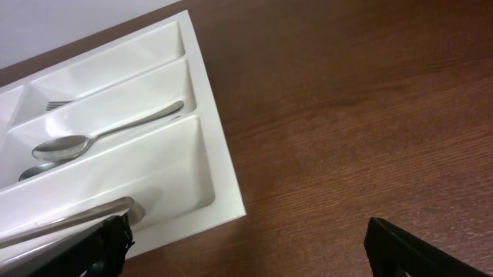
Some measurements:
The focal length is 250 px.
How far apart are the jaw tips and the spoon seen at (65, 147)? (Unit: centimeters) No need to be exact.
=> The gap is 31 centimeters.
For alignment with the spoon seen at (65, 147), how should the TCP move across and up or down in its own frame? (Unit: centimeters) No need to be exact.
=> The gripper should go 22 centimeters to the left and 7 centimeters down.
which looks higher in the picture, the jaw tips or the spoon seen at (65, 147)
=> The spoon seen at (65, 147) is higher in the picture.
